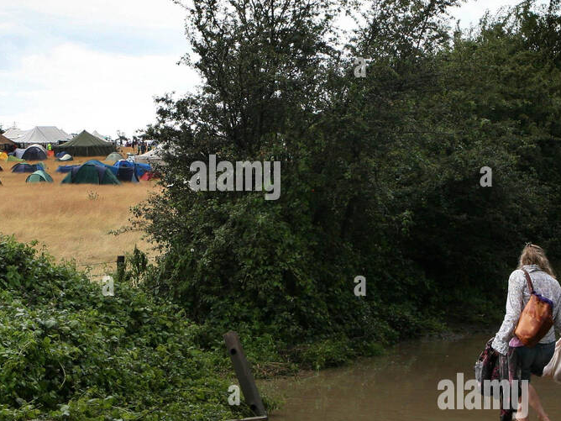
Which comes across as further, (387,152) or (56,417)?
(387,152)

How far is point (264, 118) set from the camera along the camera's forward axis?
16.0 m

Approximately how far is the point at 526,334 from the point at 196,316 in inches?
321

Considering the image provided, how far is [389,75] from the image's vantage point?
16147mm

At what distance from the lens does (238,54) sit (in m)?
15.7

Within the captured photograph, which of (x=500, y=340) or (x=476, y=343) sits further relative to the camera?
(x=476, y=343)

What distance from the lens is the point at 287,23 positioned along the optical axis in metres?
16.4

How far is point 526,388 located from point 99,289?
639 centimetres

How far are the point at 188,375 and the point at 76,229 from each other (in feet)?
76.8

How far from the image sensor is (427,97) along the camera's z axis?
17.6 m

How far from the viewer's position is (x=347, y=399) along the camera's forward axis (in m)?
12.1

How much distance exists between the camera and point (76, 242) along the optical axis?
101 ft

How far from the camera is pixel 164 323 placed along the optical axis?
12.4 m

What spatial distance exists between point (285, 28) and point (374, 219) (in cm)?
390

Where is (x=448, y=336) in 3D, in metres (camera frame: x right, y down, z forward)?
(3.21, 2.42, 17.70)

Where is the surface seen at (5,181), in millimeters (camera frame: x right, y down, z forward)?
(-18794, -1956, 61529)

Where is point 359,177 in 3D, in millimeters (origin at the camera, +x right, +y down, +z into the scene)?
(1361, -564, 15803)

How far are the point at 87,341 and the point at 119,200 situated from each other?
36.5m

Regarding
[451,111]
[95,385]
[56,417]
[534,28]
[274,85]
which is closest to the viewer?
[56,417]

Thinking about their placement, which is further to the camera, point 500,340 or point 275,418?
point 275,418

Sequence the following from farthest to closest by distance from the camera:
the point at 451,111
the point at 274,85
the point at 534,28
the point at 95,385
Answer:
1. the point at 534,28
2. the point at 451,111
3. the point at 274,85
4. the point at 95,385

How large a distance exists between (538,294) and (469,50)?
54.1 feet

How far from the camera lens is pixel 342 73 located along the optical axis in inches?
638
